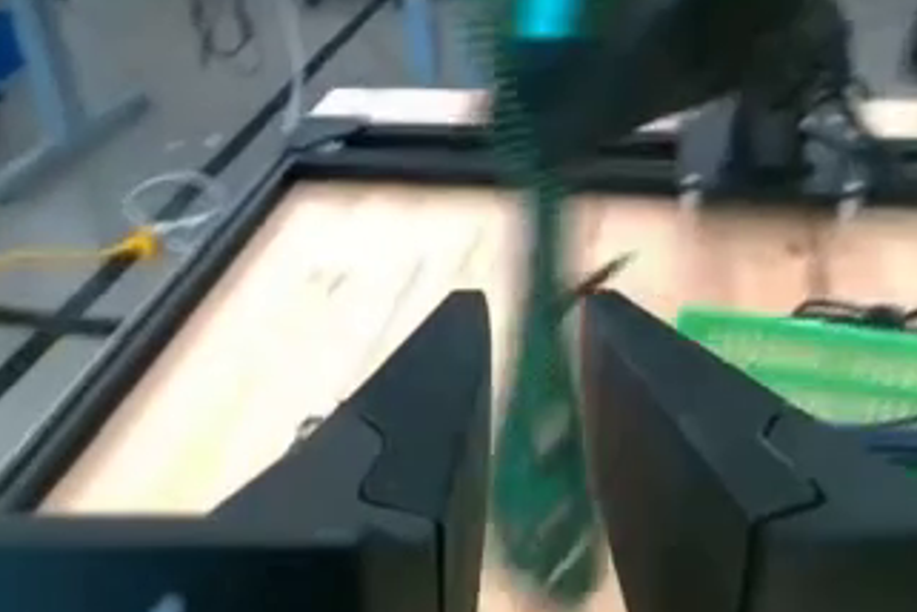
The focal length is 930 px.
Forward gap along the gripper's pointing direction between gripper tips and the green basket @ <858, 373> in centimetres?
30.8 centimetres

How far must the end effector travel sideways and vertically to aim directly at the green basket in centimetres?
right: 19.2 centimetres and down: 19.6 centimetres

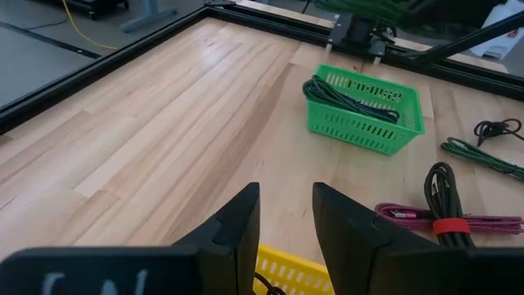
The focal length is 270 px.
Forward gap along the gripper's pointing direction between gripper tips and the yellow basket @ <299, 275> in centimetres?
5.5 centimetres

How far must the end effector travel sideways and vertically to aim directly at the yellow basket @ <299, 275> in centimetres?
right: 1.6 centimetres and down: 9.8 centimetres

